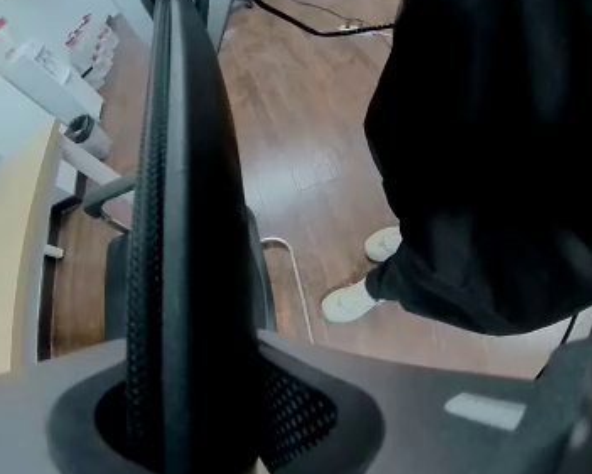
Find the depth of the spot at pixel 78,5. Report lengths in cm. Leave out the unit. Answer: 161
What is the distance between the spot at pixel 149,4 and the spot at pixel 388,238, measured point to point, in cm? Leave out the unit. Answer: 100
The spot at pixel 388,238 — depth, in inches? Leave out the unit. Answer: 39
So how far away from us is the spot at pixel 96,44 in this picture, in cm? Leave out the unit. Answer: 162
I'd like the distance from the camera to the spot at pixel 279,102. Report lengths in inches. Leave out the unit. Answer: 50
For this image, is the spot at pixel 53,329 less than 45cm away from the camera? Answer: nope
